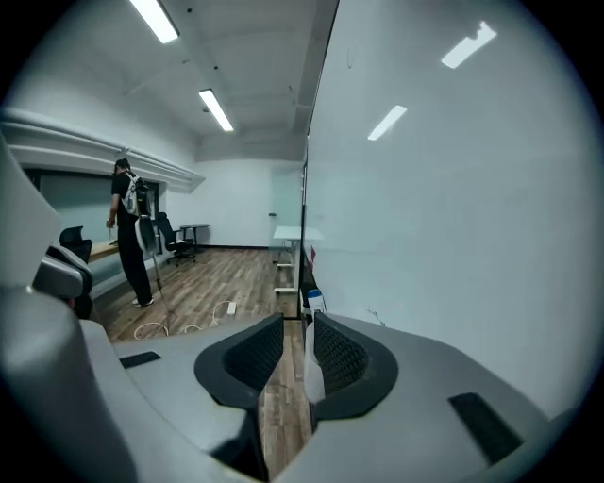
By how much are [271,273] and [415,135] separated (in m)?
2.63

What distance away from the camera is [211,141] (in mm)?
3171

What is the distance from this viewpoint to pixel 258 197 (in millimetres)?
3649

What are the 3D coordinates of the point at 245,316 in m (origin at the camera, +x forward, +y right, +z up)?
(1.401, -0.596, -0.831)

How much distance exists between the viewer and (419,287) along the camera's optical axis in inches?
3.27

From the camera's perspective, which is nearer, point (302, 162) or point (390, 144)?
point (390, 144)

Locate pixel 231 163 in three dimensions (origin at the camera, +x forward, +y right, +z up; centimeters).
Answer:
(338.8, -187.1, 212.9)

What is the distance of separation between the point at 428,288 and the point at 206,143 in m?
5.03

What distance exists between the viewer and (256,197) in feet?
11.95

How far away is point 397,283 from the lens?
0.353 feet

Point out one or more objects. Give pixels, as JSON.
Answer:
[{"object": "person", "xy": [132, 245]}, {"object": "blue cap", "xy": [315, 294]}]

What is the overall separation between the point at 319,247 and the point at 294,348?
3.590 feet

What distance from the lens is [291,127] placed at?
3.25m

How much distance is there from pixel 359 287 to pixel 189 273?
9.743 feet

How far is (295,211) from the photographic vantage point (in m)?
3.81

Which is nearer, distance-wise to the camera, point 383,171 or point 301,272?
point 383,171

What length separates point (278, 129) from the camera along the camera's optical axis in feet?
10.83

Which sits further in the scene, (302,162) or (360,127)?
(302,162)
